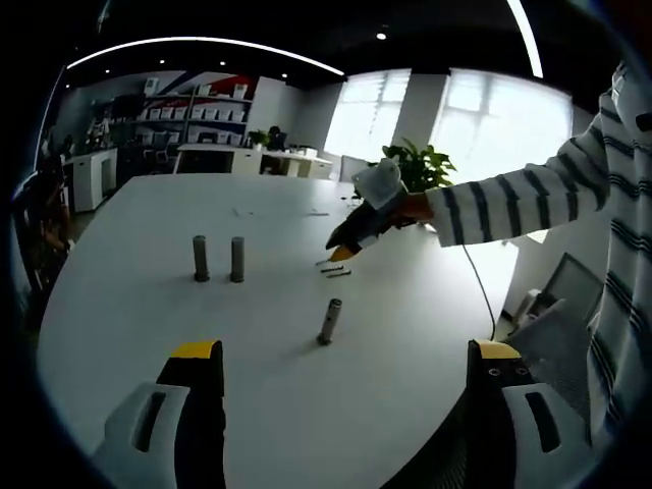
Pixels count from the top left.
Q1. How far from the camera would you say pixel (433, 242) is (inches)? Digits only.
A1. 29.0

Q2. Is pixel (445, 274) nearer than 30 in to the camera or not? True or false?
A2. True.

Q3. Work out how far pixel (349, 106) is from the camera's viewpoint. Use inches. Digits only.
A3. 138.5

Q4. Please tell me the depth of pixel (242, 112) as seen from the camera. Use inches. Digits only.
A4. 151.7

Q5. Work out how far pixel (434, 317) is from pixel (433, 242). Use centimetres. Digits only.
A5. 45.8

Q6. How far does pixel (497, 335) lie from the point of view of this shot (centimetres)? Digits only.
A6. 146.4

